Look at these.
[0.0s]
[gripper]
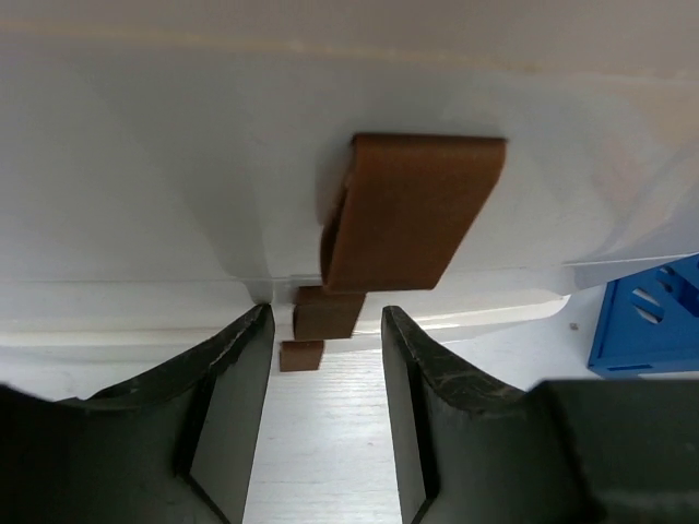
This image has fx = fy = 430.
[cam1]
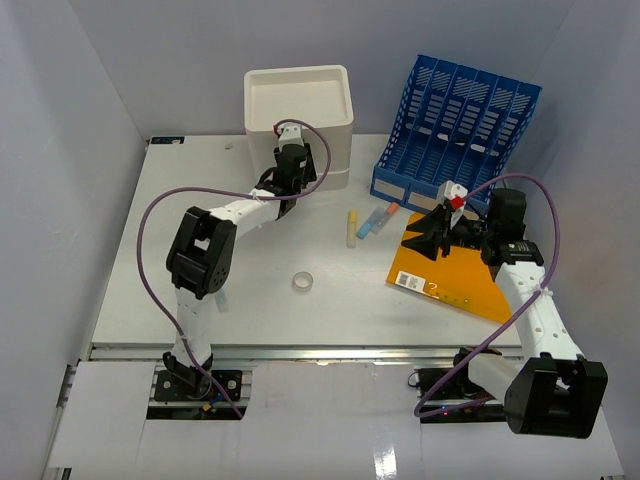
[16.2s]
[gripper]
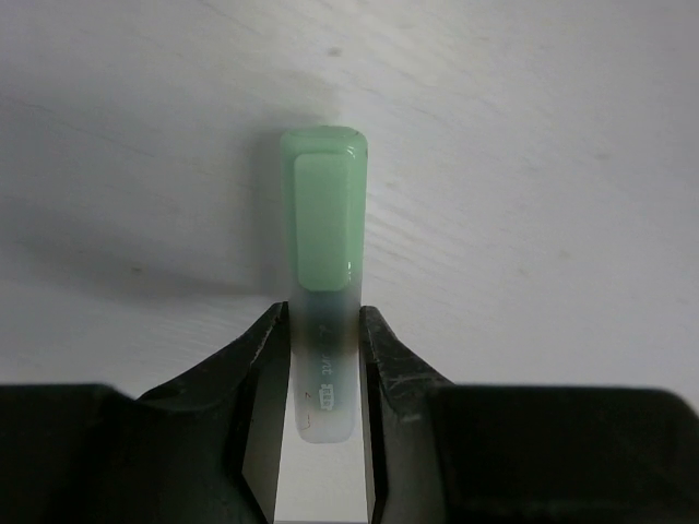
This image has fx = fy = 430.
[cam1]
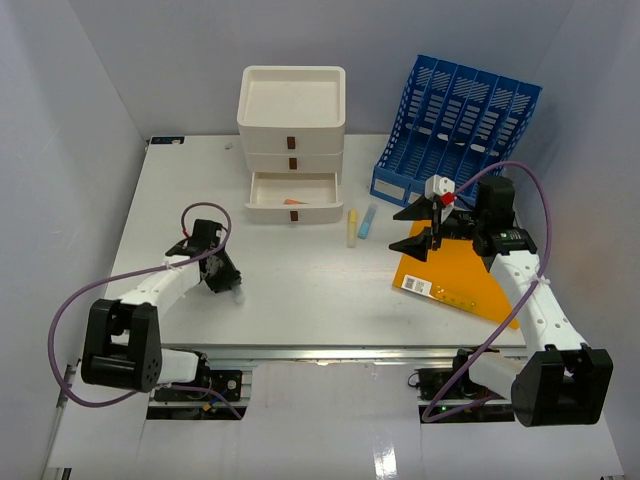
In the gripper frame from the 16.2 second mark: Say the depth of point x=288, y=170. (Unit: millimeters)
112 mm
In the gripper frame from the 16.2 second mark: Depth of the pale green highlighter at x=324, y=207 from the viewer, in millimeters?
117 mm
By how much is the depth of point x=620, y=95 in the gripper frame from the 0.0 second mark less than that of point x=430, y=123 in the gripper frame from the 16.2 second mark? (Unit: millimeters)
86 mm
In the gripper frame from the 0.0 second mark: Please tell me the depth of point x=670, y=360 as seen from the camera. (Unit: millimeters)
231 mm
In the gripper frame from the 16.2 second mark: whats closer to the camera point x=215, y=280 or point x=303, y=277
Point x=303, y=277
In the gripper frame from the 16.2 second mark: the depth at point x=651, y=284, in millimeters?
207 mm
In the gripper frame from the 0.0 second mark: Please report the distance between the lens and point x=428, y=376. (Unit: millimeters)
83 mm
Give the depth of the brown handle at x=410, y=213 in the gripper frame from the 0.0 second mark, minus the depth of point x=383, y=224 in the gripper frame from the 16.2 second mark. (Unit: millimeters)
-98 mm
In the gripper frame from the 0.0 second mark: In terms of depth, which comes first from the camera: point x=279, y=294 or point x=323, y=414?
Point x=279, y=294
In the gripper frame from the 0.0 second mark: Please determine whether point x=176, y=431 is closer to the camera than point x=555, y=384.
No
